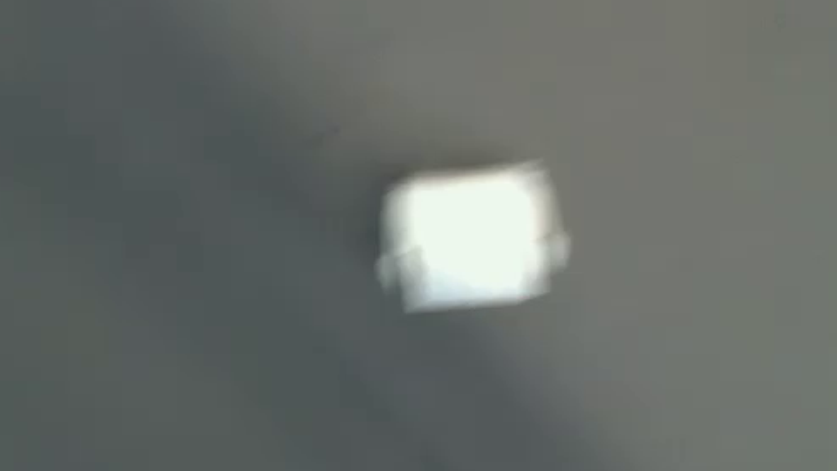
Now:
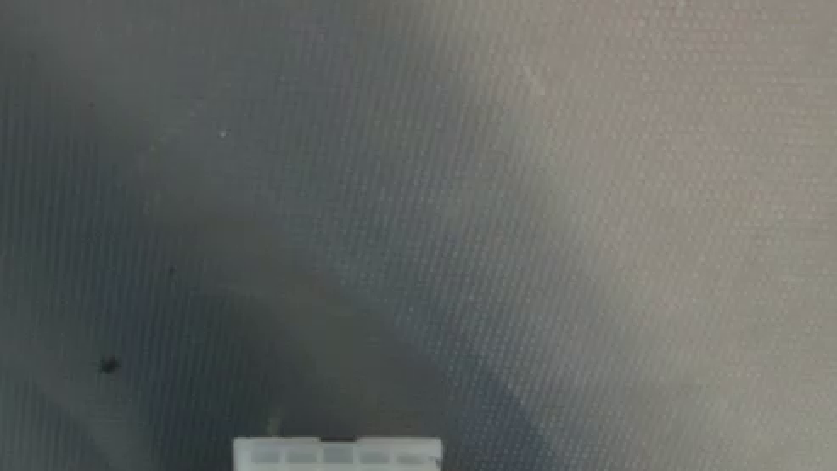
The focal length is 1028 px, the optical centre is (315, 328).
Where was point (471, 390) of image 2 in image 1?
[556, 125]
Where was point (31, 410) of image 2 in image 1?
[299, 157]
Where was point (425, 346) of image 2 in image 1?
[526, 98]
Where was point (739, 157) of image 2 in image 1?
out of view
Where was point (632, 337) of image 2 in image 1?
[651, 81]
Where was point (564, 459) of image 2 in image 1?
[618, 169]
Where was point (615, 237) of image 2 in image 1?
[633, 17]
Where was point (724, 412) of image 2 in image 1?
[714, 128]
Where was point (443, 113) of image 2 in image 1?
out of view
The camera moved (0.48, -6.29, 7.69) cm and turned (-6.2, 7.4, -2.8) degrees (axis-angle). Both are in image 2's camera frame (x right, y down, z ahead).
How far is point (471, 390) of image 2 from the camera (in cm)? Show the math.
Match in image 1: (556, 125)
Lens distortion: small
Corrected for the turn = (556, 125) rotated by (6.2, -7.4, 2.8) degrees = (436, 21)
Disparity in y = 21 − 390 = -369 px
Pixels from centre = 21 − 328 = -307 px
Depth = (focal length × move down − pixels from centre × move ahead) / disparity = (1028 × (-6.29) − (-307) × 7.69) / (-369) = (-6466.12 − (-2360.83)) / (-369) = -4105.29 / (-369) = 11.1 cm
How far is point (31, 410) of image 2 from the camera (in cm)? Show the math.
Match in image 1: (299, 157)
Lens distortion: small
Corrected for the turn = (299, 157) rotated by (6.2, -7.4, 2.8) degrees = (175, 34)
Disparity in y = 34 − 410 = -376 px
Pixels from centre = 34 − 328 = -294 px
Depth = (focal length × move down − pixels from centre × move ahead) / disparity = (1028 × (-6.29) − (-294) × 7.69) / (-376) = (-6466.12 − (-2260.86)) / (-376) = -4205.26 / (-376) = 11.2 cm
